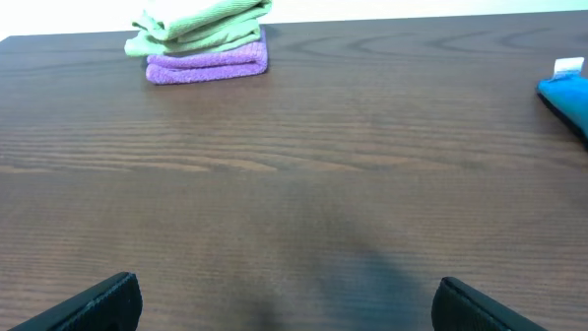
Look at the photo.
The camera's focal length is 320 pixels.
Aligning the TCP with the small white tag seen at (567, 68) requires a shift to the right.
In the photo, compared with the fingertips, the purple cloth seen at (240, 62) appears higher.
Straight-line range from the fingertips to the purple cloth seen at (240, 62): 36.2 centimetres.
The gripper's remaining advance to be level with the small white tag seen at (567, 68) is 28.4 centimetres.
